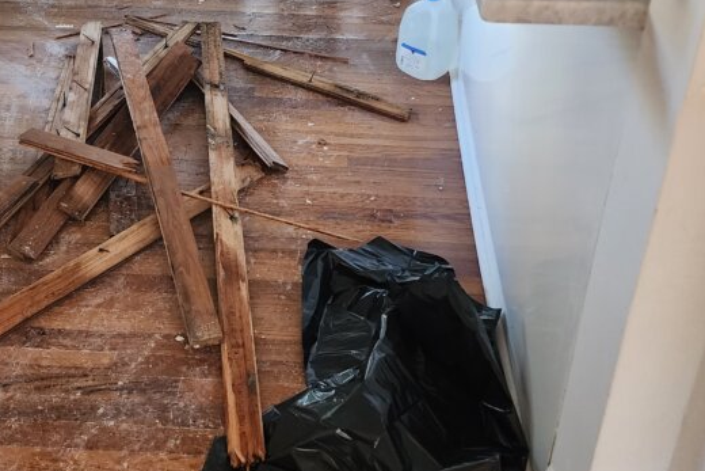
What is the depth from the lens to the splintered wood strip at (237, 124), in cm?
239.8
